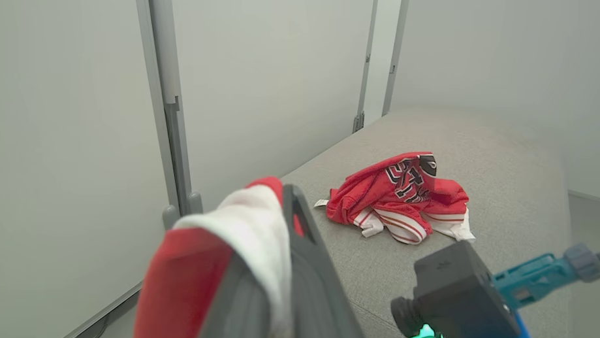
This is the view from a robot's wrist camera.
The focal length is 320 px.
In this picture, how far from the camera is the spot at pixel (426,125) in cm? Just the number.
98.9

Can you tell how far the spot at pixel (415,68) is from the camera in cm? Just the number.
145.6

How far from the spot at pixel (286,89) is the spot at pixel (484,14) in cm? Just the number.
82.8

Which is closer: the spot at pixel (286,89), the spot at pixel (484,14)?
spot at pixel (286,89)

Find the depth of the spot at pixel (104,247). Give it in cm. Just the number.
65.1

